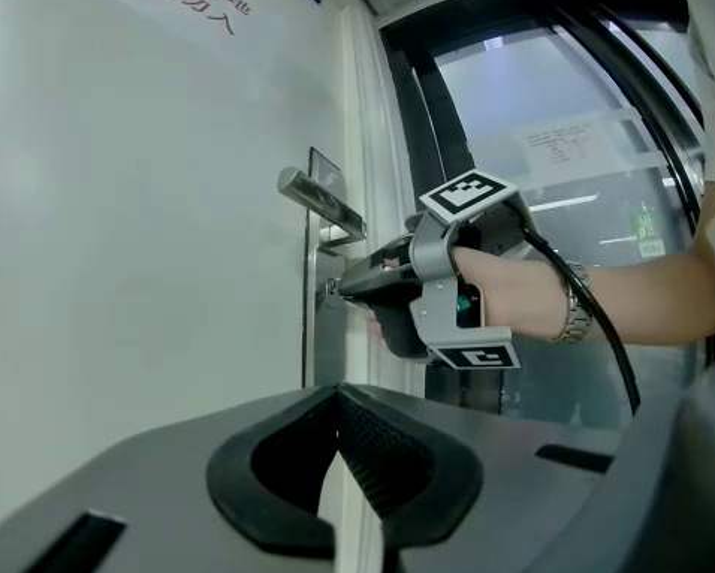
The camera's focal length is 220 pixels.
- what depth is point (x=267, y=92) at
A) 21.6 cm
B) 85.9 cm
C) 43.0 cm
- A
- I want the one farther from the camera, point (x=328, y=84) or point (x=416, y=353).
A) point (x=416, y=353)
B) point (x=328, y=84)
- B
- What's the depth of point (x=329, y=349) in this frame?
A) 26.3 cm
B) 13.8 cm
C) 7.2 cm
D) 3.8 cm
- A
- Point (x=240, y=344): more than 40 cm from the lens or not?
A) Yes
B) No
- B
- Can you see whether point (x=139, y=310) or point (x=350, y=337) is farther from the camera?
A) point (x=350, y=337)
B) point (x=139, y=310)
- A
- Quick check: how far is point (x=267, y=92) from point (x=240, y=344)?
A) 47.0 cm
B) 19.3 cm
C) 30.1 cm
- C
- Find the distance between point (x=329, y=349) and point (x=416, y=353).
A) 10.9 cm
B) 21.4 cm
- A
- In the actual world, point (x=328, y=84) is how far from point (x=350, y=337)?
A) 74.0 cm
B) 45.7 cm
C) 120.0 cm
D) 28.2 cm
- B
